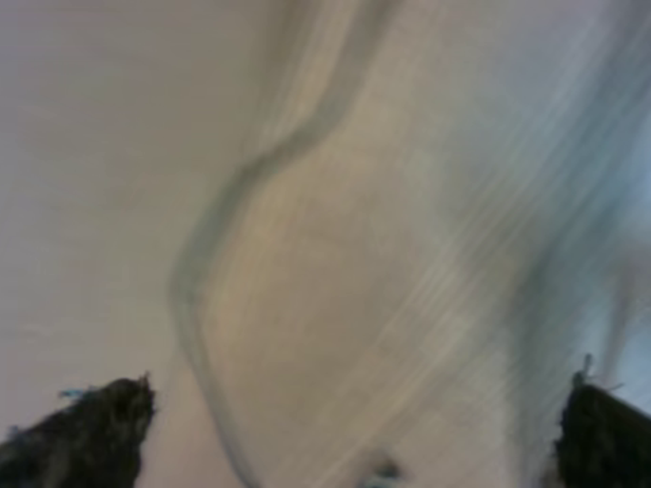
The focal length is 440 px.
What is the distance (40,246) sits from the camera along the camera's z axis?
239 millimetres

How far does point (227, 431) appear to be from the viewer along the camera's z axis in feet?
1.186

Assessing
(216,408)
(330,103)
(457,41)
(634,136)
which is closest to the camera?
(634,136)

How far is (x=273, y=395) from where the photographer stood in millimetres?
307

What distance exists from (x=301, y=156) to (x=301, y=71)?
4.7cm

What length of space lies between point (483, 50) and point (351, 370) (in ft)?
0.572

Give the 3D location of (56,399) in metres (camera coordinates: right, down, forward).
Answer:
(-0.187, 0.109, 0.322)

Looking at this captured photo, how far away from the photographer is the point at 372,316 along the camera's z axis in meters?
0.232

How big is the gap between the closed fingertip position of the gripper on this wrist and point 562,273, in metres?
0.106

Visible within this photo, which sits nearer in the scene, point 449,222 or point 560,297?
point 560,297

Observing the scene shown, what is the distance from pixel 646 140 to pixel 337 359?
0.610 feet

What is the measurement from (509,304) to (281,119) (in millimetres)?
165

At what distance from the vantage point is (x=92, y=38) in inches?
7.43

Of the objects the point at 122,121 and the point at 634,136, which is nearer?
the point at 634,136

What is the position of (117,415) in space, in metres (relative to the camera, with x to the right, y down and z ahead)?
(-0.039, 0.032, 0.086)

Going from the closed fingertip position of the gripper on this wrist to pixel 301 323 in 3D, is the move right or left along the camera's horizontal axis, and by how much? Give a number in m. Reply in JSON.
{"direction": "left", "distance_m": 0.022}

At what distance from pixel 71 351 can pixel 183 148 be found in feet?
0.530

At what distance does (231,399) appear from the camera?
35.0 centimetres

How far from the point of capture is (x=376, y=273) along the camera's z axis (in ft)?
0.745

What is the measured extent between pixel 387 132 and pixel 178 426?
0.356 meters

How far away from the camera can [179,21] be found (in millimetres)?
200

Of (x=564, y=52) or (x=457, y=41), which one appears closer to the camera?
(x=564, y=52)

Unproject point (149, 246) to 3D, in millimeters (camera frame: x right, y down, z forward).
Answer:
(-106, 1, 277)

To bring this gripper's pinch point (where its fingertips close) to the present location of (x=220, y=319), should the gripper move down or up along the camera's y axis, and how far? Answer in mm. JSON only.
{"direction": "down", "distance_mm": 24}

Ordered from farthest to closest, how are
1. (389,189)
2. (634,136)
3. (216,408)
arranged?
(216,408)
(389,189)
(634,136)

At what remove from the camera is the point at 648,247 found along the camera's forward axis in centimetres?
13.7

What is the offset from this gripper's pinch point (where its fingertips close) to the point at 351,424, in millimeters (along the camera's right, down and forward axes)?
(8, 70, 158)
